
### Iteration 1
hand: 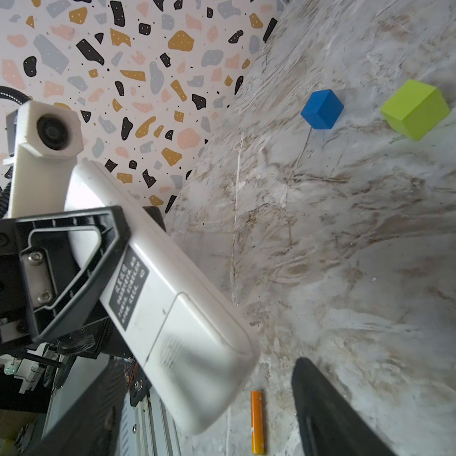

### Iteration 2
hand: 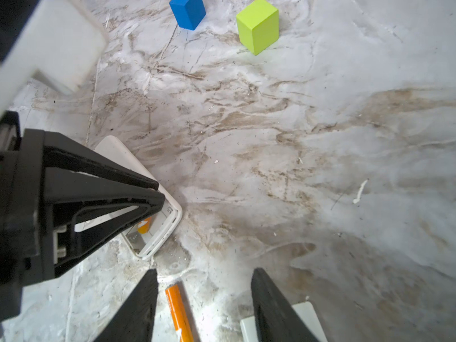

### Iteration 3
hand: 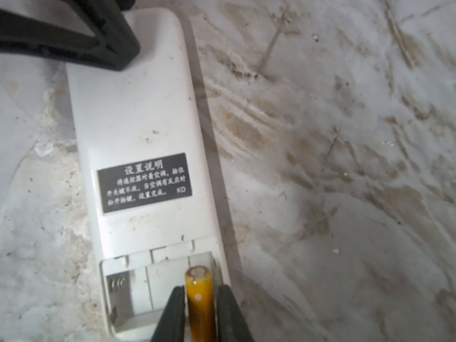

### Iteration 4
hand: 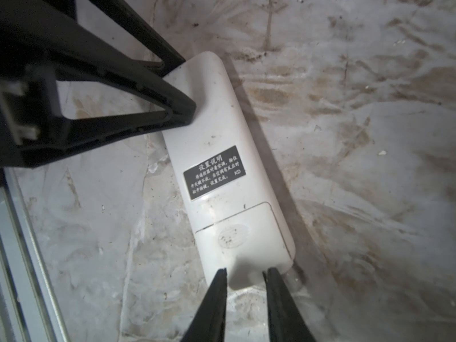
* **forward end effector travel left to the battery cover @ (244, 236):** 15 mm
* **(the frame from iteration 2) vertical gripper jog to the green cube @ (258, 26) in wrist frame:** 118 mm up
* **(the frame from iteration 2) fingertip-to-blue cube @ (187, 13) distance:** 274 mm
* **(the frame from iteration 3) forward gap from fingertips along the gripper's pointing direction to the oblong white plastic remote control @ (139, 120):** 35 mm
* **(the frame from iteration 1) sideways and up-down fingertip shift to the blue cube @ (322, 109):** 134 mm to the right / 66 mm up
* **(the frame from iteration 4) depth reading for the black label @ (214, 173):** 111 mm
